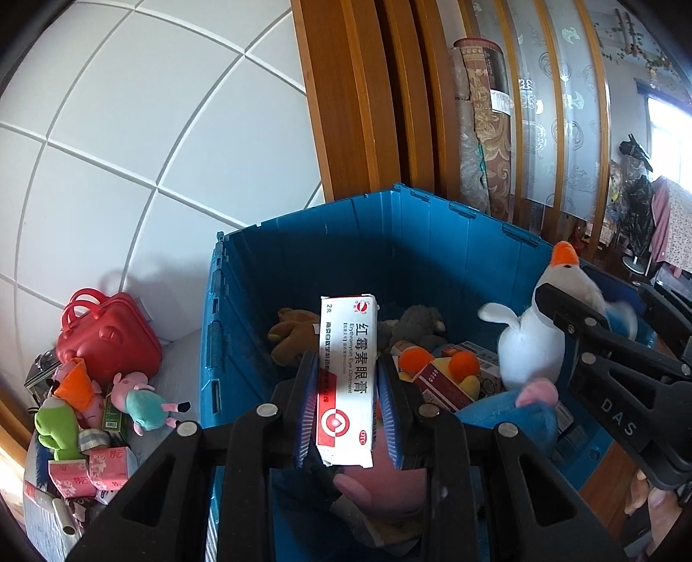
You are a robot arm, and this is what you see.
Prompt: Tell me the distance between the camera and the tall white-and-red cardboard box at (346, 381). Use a full sentence.
Response: The tall white-and-red cardboard box at (346, 381) sits about 10.9 cm away.

Prompt: For the open blue plastic crate at (302, 259) and the spot at pixel (491, 380), which is farther from the camera? Tell me briefly.
Response: The open blue plastic crate at (302, 259) is more distant.

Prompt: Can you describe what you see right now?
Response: A black gripper holds a small white-and-red box over a blue crate of plush toys and boxes, with more toys and packages to the left and another gripper near a white plush bird on the right.

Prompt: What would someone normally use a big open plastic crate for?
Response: It is normally used for storing or carrying things.

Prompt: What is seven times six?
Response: Forty-two.

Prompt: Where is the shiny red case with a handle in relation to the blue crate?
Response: The red case is next to the blue crate, to its left.

Prompt: Estimate, in the real 3D scene, the distance from the brown plush bear at (294, 335) to the teal dress at (144, 399). Tell me briefly.
Response: Around 38.4 cm.

